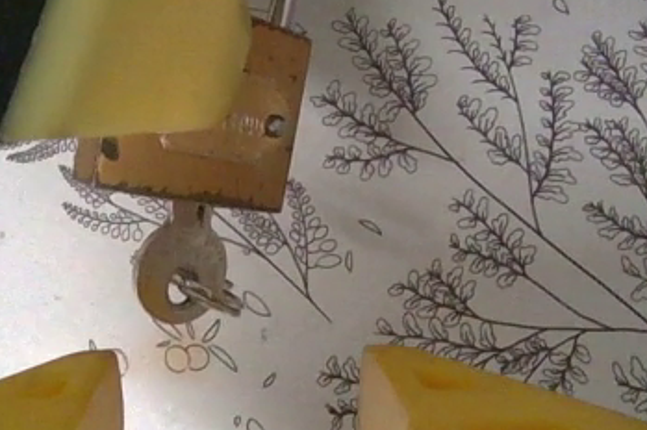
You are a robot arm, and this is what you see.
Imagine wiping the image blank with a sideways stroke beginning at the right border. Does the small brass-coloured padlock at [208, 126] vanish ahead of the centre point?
No

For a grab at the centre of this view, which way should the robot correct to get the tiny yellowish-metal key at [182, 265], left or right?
Left

